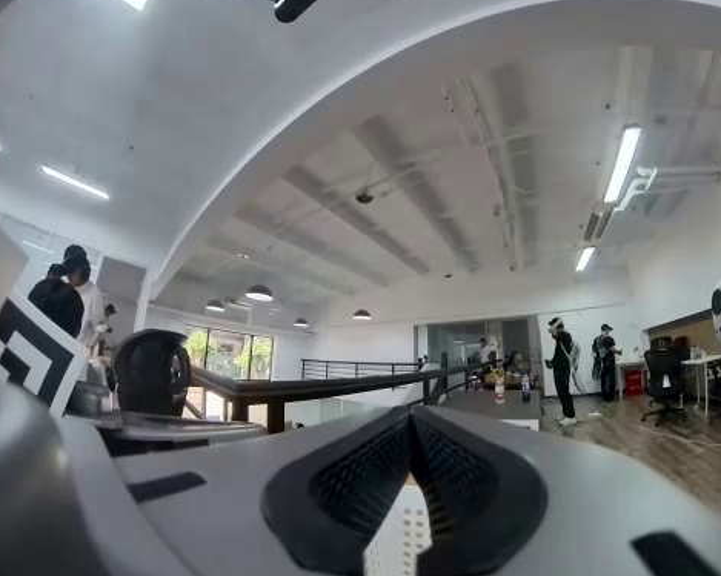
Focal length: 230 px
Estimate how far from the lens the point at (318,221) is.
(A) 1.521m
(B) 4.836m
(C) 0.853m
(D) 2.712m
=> B
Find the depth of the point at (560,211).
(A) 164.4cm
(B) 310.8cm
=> B
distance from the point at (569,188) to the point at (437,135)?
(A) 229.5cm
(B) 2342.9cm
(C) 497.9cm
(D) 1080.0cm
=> A
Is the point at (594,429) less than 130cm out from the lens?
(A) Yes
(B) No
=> B
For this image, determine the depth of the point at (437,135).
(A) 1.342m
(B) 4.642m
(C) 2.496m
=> C
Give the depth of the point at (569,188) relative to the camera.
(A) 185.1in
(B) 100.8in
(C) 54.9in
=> B
